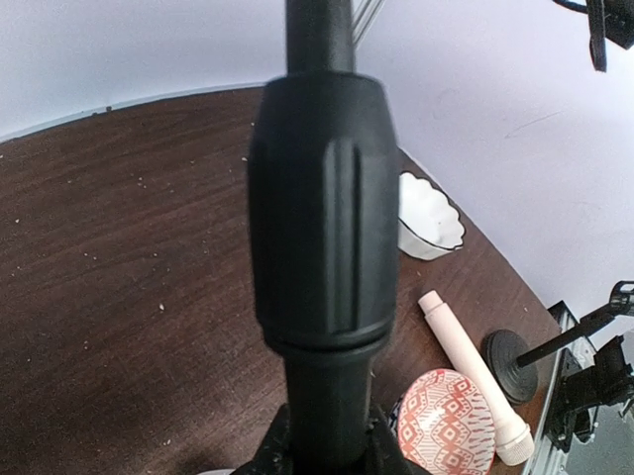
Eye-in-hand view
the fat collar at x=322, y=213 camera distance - 1.6 in
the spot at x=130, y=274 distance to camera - 10.3 in
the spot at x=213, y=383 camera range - 9.6 in
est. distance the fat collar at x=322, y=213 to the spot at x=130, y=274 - 11.1 in
